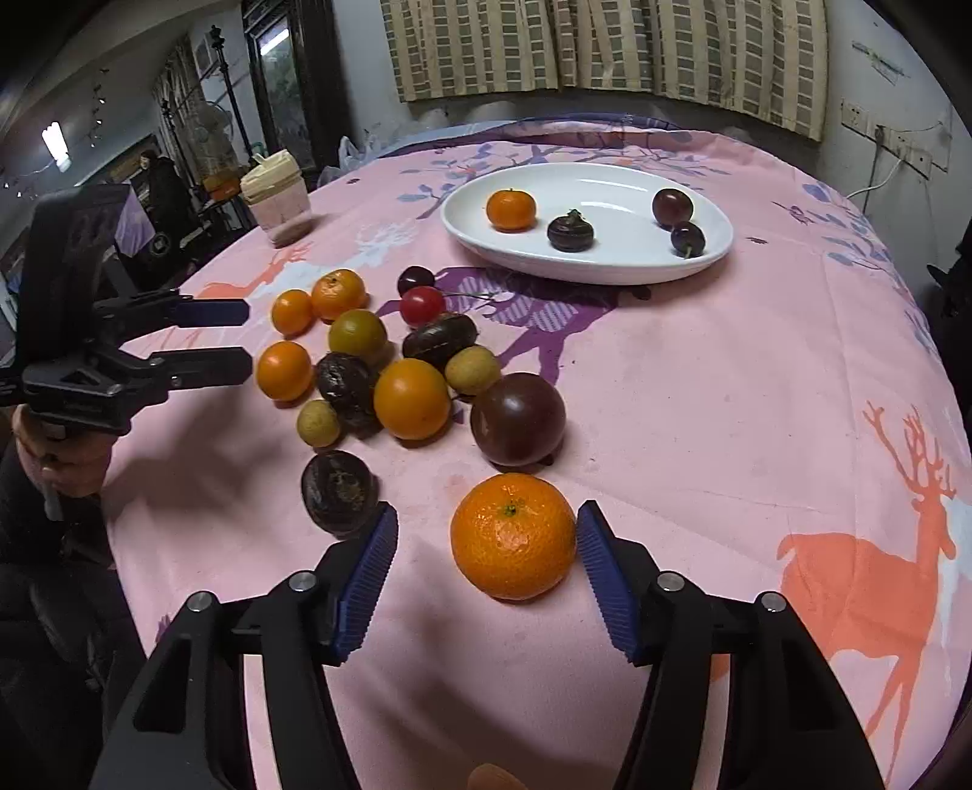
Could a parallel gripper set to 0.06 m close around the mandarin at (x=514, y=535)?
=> Yep.
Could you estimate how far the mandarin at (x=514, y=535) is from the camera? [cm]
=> Around 11.1 cm.
